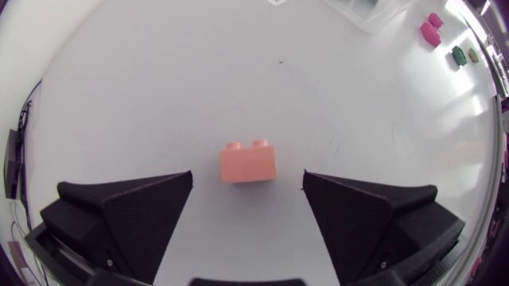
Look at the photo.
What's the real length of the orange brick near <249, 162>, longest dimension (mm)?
31 mm, roughly.
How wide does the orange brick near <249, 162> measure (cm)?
About 1.9 cm, judging by the image.
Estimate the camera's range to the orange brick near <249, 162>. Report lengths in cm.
9.9 cm.
